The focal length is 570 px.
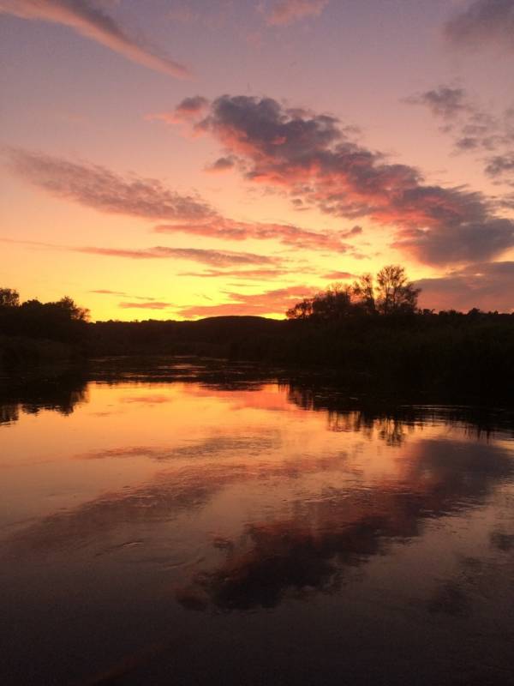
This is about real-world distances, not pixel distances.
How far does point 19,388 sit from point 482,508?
83.6ft

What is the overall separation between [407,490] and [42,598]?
634 centimetres

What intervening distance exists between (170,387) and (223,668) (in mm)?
26372

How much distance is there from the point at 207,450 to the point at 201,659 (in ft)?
27.9

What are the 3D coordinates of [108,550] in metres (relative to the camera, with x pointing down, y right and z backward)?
(2.53, -1.82, -7.00)

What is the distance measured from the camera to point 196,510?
28.2ft

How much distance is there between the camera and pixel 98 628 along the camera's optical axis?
206 inches

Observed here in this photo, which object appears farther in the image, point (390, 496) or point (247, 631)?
point (390, 496)

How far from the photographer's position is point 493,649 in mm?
4973

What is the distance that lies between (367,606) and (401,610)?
33 cm

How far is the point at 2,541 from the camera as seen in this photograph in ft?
23.9

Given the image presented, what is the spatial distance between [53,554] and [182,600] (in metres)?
2.04

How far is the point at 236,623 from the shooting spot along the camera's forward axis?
5316 mm

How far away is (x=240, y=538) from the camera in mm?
7418

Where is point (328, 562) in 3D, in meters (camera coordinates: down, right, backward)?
(2.57, 0.84, -6.71)

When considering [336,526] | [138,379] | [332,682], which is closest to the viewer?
[332,682]

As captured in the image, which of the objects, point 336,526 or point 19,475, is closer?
point 336,526

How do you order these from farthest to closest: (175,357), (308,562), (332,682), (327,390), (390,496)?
(175,357), (327,390), (390,496), (308,562), (332,682)

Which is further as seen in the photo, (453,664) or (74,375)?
(74,375)

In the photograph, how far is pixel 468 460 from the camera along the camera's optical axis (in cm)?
1261

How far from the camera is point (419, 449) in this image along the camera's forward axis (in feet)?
44.9

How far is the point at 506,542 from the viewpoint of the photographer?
742cm

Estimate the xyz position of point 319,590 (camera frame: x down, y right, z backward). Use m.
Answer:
(2.60, 0.65, -6.02)
